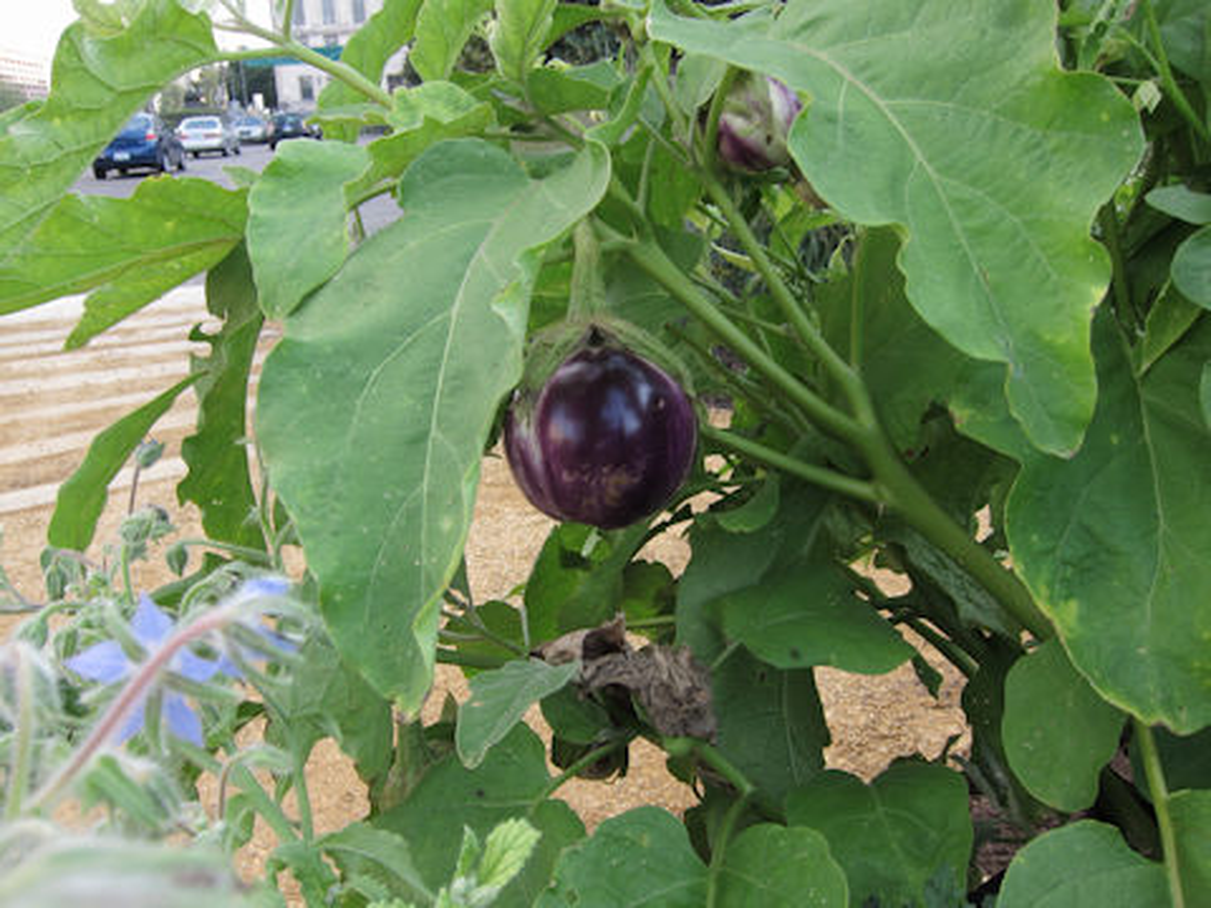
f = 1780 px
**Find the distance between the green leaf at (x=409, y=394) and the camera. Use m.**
0.677 m

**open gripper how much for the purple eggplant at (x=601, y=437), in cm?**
8.2 cm

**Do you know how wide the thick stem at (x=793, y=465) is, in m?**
0.009 m

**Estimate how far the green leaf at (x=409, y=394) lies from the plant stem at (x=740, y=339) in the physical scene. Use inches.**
7.0 in

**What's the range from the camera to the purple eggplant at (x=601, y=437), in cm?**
75.4 cm

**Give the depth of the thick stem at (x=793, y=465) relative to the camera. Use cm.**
85.2 cm

